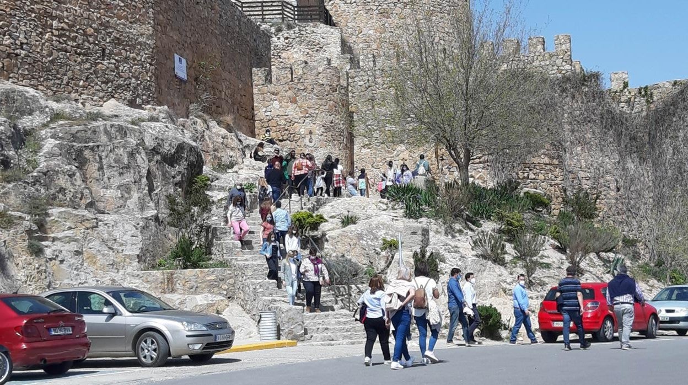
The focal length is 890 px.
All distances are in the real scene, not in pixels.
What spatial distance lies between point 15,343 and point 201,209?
10.7 metres

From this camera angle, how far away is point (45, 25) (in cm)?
2356

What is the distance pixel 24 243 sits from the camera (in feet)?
60.4

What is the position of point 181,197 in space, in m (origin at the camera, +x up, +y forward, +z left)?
(-0.12, 22.92, 4.20)

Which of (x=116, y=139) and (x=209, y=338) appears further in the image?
(x=116, y=139)

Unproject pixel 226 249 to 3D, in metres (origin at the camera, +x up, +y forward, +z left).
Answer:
(-1.30, 20.52, 2.70)

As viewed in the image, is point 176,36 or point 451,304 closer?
point 451,304

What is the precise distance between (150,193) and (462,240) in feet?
27.9

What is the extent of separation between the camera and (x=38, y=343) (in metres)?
12.3

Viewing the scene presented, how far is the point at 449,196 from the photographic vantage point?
25234 millimetres

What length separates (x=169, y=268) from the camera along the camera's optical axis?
20062 mm

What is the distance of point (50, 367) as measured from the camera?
44.0ft

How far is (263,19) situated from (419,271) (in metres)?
28.4

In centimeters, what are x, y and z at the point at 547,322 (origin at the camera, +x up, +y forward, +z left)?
(-256, 1744, -398)

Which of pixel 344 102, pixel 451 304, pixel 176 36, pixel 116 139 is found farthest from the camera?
pixel 344 102

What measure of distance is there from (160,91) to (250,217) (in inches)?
259

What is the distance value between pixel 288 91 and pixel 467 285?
61.0 feet

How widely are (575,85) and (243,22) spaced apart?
514 inches

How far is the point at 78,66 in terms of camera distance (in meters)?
24.4

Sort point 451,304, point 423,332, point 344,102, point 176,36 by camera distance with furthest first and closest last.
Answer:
point 344,102, point 176,36, point 451,304, point 423,332

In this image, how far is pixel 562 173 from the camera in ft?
107

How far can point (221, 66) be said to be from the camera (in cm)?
3234

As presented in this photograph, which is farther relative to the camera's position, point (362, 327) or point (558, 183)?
point (558, 183)
